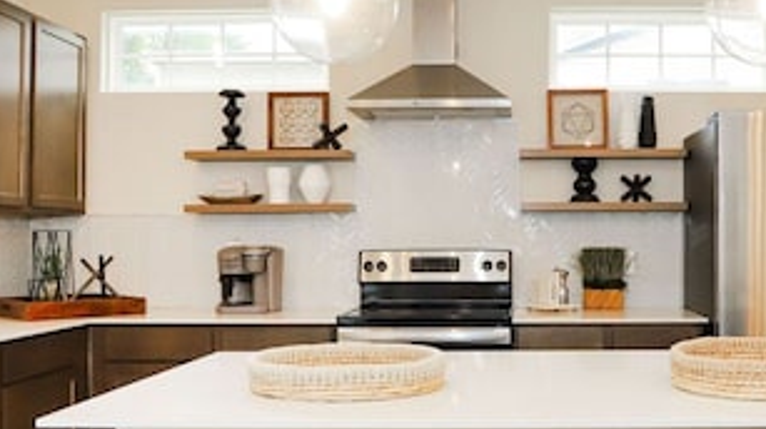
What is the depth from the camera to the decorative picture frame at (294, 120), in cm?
479.3
